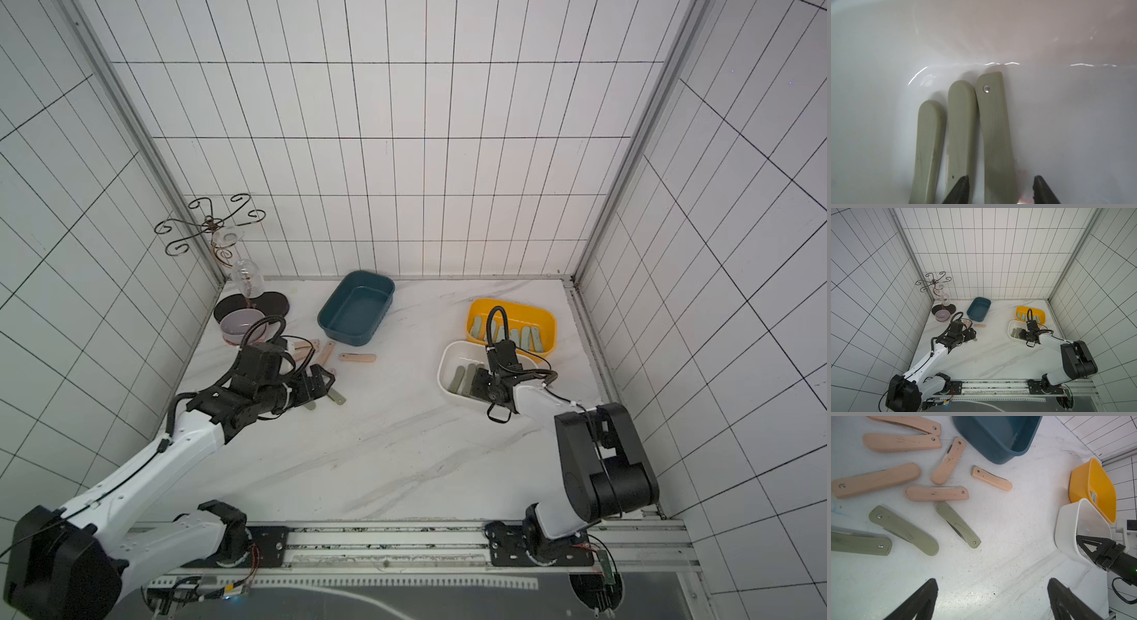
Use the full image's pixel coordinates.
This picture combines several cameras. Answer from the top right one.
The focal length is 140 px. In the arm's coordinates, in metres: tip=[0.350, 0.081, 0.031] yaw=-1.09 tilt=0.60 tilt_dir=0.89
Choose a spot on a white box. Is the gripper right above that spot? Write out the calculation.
White box: pixel (867, 39)
Where the gripper would land: (1003, 182)
Gap right in the image ~ -0.070 m
Gap up in the image ~ 0.082 m
Image right, in the arm's axes = (cos(yaw), sin(yaw)) = (cos(-1.09), sin(-1.09)) = (0.462, -0.887)
Image up, in the arm's axes = (-sin(yaw), cos(yaw)) = (0.887, 0.462)
Move = gap right * image right + gap up * image up = -0.070 * (0.462, -0.887) + 0.082 * (0.887, 0.462) = (0.040, 0.100) m
New position = tip + move = (0.350, 0.081) + (0.040, 0.100) = (0.390, 0.181) m
Length of the move = sqrt(0.040**2 + 0.100**2) = 0.108 m
Lined up (within 0.02 m)? 0.108 >= 0.02, so no
